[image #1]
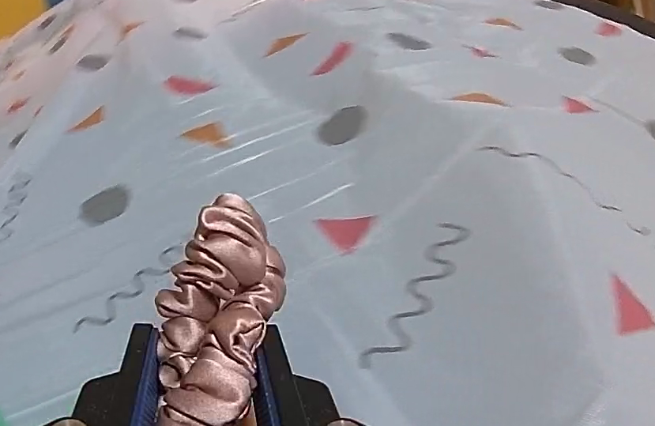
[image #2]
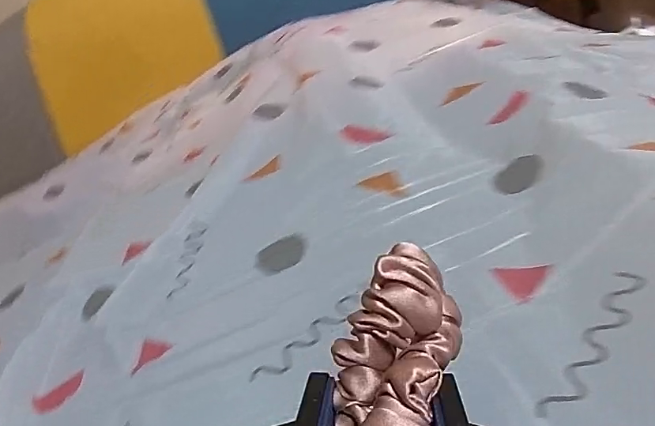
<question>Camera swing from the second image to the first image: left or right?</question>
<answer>right</answer>
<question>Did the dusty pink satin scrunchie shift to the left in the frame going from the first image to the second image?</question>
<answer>no</answer>
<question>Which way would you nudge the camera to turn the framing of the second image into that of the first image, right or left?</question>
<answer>right</answer>
